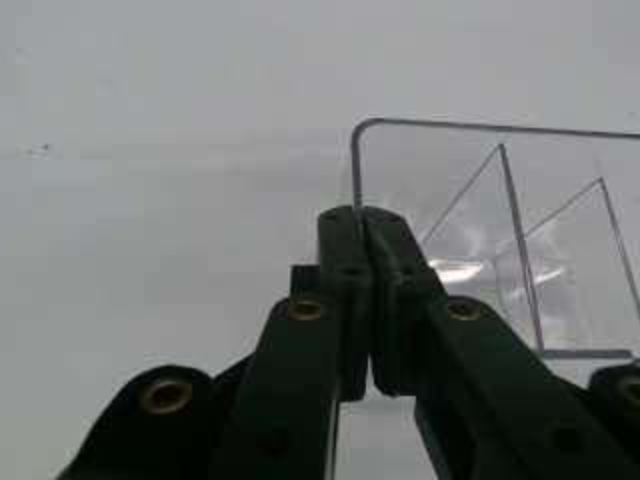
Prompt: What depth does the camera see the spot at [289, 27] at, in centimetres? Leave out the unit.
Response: 26.9

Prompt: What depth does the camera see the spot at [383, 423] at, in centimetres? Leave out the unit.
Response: 20.3

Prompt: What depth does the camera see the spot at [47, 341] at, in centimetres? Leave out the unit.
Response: 19.8

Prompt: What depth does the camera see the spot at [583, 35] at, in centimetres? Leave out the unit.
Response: 29.0

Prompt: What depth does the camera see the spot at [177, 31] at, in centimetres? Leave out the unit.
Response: 26.0

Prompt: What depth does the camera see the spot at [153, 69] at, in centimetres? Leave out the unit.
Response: 25.0

